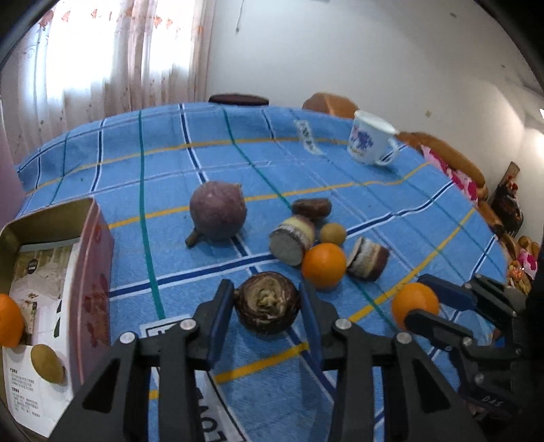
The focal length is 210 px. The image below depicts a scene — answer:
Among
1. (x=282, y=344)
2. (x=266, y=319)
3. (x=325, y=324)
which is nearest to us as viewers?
(x=325, y=324)

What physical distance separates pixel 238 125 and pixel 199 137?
0.075 meters

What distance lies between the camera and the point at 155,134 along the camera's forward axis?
0.926 feet

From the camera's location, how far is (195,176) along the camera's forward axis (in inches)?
9.73

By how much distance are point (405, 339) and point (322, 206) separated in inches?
6.07

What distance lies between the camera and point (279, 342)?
123 mm

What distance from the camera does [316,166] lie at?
32.2cm

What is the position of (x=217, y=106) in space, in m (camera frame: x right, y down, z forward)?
(-0.089, -0.232, 0.325)

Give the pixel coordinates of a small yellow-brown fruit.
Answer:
(48, 364)

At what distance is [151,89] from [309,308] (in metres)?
1.754

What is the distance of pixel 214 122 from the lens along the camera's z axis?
318mm

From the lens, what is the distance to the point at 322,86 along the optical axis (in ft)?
6.210

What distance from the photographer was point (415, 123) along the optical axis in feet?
6.344

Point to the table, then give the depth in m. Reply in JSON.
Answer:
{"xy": [170, 177], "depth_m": 0.239}

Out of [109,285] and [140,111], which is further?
[140,111]

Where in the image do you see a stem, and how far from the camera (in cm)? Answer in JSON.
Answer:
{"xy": [193, 238], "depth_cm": 17.0}

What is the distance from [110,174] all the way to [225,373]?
11.40 inches

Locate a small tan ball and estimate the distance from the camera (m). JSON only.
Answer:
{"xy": [333, 234], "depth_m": 0.184}

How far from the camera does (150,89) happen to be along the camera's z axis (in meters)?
1.101

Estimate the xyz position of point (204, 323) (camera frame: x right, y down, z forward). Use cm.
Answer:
(-2.6, 3.9, 8.0)

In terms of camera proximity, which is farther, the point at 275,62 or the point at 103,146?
the point at 275,62
